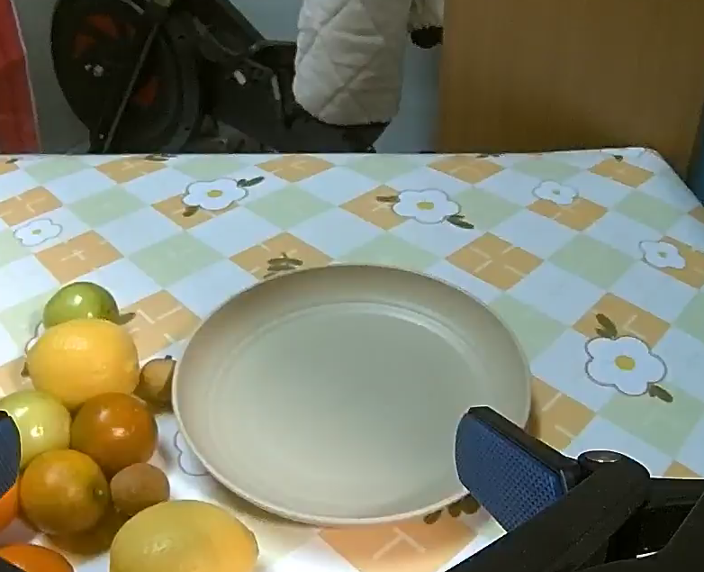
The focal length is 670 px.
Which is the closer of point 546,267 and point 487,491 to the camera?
point 487,491

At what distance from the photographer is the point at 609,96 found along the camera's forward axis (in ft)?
2.208

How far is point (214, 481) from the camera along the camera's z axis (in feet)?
1.112

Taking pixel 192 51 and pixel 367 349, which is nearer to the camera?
pixel 367 349

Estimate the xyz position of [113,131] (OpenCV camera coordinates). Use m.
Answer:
(-0.554, -0.365, 1.481)

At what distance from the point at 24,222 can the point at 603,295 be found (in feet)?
1.560

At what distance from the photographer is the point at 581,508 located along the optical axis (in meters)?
0.078

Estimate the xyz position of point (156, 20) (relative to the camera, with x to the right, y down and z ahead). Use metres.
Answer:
(-0.383, -0.537, 1.240)

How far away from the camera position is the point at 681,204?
573 millimetres

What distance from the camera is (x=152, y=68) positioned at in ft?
4.416

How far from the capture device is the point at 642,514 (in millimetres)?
83

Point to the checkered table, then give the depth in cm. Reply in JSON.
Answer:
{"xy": [611, 249], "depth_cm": 51.0}

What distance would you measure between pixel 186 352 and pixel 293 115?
0.922 meters

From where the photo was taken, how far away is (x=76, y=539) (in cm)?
30.3

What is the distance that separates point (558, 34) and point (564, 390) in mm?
434

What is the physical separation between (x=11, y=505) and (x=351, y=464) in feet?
0.577

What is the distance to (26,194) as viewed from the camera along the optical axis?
1.878ft

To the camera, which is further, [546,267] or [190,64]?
[190,64]

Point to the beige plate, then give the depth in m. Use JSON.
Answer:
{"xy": [350, 394], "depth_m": 0.385}
